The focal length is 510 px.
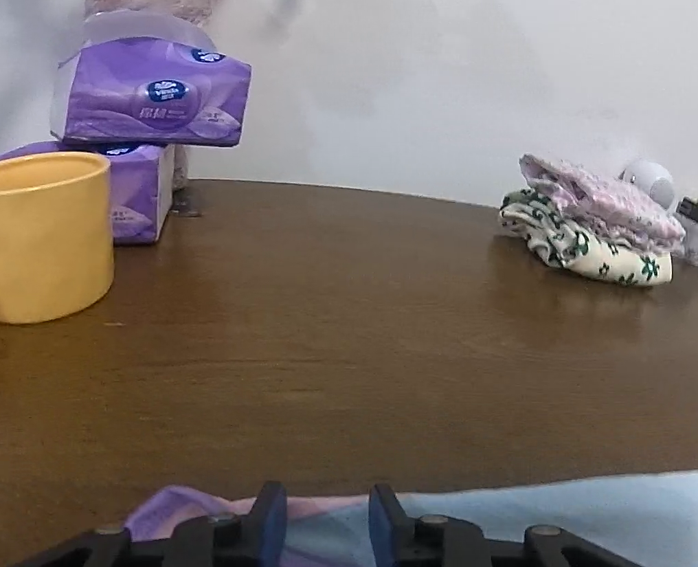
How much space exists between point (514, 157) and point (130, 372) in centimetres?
58.7

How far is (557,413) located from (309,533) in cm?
16.0

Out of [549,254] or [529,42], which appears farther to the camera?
[529,42]

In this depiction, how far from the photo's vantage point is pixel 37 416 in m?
0.18

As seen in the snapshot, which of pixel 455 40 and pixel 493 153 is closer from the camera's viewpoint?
pixel 455 40

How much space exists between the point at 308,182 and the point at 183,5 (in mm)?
272

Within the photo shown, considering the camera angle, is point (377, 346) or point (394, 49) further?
point (394, 49)

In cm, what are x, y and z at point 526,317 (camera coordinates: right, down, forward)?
(12.8, 2.2, 35.4)

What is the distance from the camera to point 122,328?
0.834ft

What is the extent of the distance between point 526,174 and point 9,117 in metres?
0.58

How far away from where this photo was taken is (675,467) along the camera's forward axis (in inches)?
8.71

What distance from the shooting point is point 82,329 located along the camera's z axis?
9.72 inches

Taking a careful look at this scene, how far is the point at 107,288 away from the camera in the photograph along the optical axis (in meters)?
0.29

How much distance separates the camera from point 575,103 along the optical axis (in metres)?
0.65

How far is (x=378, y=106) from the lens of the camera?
0.59 metres

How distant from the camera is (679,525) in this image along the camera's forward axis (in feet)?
0.56

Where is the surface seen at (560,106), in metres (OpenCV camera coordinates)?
(0.292, -0.256, 0.643)
